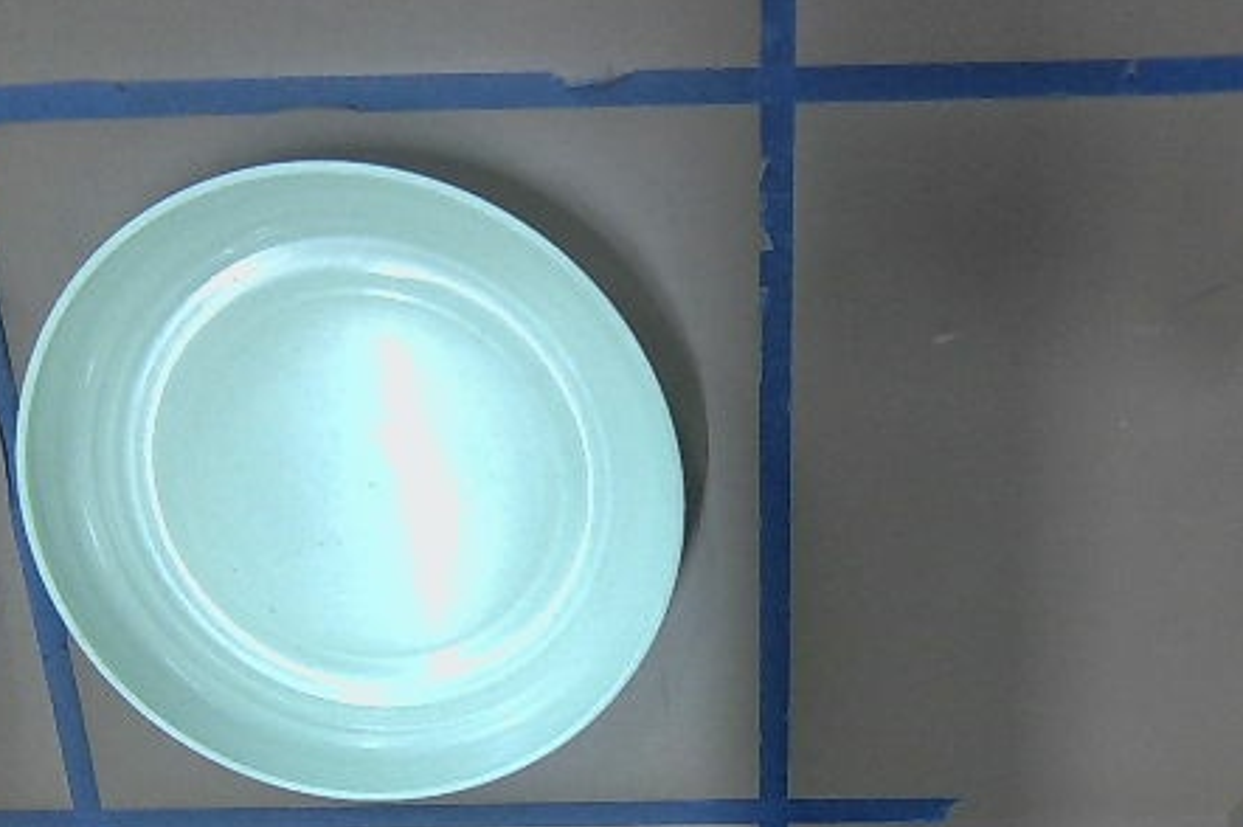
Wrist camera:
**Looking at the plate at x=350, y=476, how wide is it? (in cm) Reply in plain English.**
It measures about 19.5cm.

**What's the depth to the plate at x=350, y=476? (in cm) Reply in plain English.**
About 40.6cm.

